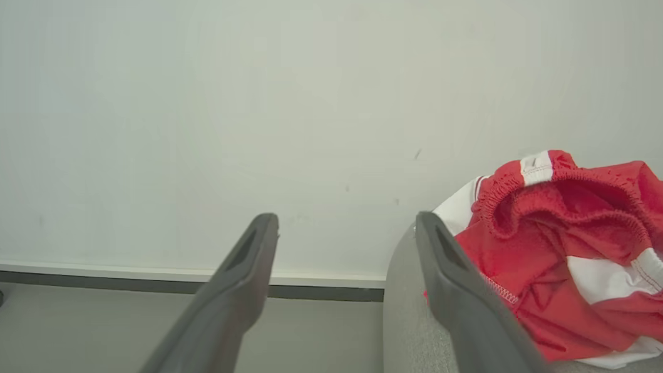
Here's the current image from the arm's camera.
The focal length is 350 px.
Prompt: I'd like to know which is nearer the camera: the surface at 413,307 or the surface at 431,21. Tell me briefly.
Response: The surface at 413,307 is closest.

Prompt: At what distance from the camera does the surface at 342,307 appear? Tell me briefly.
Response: 73.3 cm.

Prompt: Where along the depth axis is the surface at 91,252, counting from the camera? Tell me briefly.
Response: About 78.3 cm.

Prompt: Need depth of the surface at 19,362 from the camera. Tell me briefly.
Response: Roughly 66.0 cm.

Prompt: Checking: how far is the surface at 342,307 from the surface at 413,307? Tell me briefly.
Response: ~40.6 cm

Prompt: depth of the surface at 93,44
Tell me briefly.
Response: Roughly 58.4 cm.

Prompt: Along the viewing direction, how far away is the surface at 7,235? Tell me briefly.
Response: Approximately 79.8 cm.

